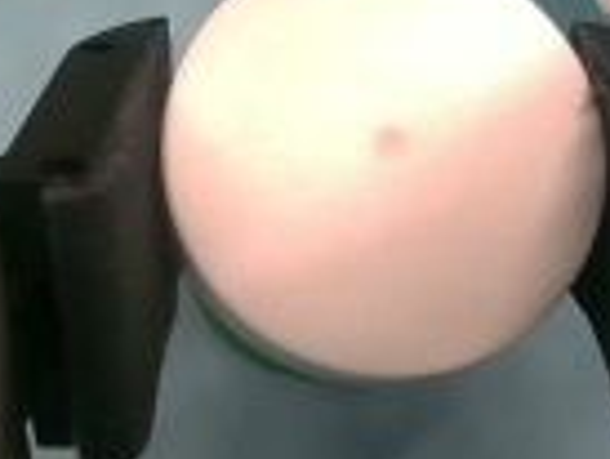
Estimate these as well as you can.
The spot at pixel (353, 242) and the spot at pixel (162, 456): which of them is farther from the lens? Reply in plain English. I'd go with the spot at pixel (162, 456).
Tell me the distance from the viewpoint to the spot at pixel (33, 69). Reply in plain English. I'd estimate 14.3 cm.
Calculate the distance from the spot at pixel (117, 278) to the spot at pixel (211, 86). Reply in plain English. About 1.8 cm.
what is distance of the spot at pixel (576, 77) to the camera
Reply in plain English. The depth is 8.4 cm.
Tell me the distance from the viewpoint to the spot at pixel (211, 86). Reply in plain English. I'd say 8.0 cm.
Where along the depth axis is the spot at pixel (398, 37), counting from the camera? Reply in plain English. Approximately 8.0 cm.
How far apart, point to point, are the spot at pixel (353, 242) and the spot at pixel (33, 69)? Reply in plain English. Straight line: 8.3 cm.
